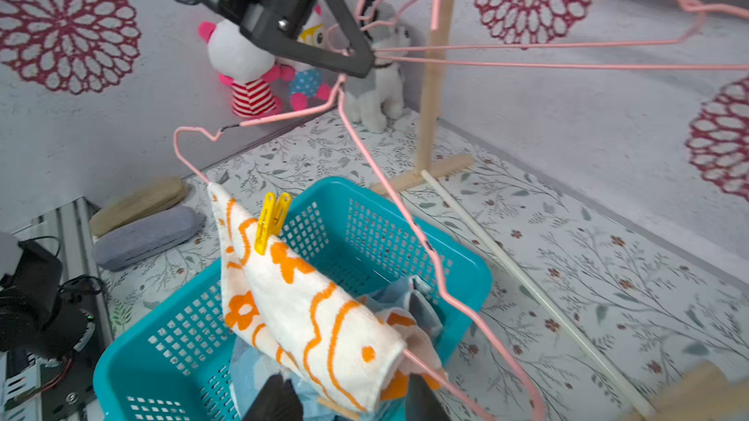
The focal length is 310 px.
Still short of the blue basket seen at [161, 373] after the jaws advance 8 centimeters straight ahead? True or false? true
Could you work out how far sideways the hand must move to line up with the blue basket? No need to be exact. Maybe 21 centimeters left.
